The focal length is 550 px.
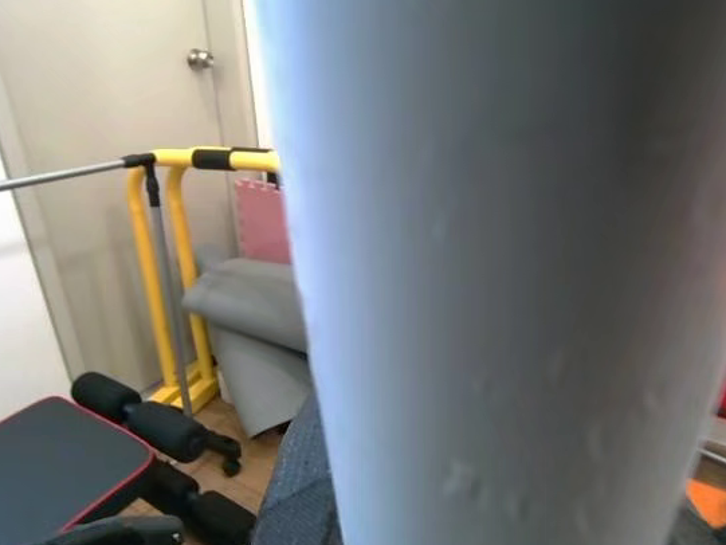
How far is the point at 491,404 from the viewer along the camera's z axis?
0.070 m

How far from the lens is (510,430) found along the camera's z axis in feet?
0.231

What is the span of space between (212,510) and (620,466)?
3.386ft

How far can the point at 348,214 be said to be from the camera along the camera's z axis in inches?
2.67

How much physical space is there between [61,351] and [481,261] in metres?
1.449

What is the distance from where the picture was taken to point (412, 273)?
66 mm

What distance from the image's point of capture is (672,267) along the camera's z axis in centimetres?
6.0

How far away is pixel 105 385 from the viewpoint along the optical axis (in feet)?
3.033

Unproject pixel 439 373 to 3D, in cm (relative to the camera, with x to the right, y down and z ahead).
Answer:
(1.0, 1.3, 7.0)

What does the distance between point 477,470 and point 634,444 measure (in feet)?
0.069

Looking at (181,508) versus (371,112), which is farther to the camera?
(181,508)

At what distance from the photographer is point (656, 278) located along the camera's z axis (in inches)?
2.37

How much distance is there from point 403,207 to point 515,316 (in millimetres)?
19

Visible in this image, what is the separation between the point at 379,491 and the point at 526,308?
0.038 m

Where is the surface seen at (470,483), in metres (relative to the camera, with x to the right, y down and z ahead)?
(0.015, 0.029, 0.074)

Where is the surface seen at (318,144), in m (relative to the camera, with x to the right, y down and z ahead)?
(-0.005, -0.016, 0.066)

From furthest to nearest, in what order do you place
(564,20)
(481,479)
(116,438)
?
1. (116,438)
2. (481,479)
3. (564,20)

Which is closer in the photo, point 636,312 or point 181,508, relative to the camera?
point 636,312

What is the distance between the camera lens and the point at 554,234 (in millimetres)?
59

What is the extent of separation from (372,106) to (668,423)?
56mm

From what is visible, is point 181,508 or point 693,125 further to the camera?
point 181,508

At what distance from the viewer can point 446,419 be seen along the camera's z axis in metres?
0.072

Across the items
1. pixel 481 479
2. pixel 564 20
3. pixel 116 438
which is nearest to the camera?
pixel 564 20
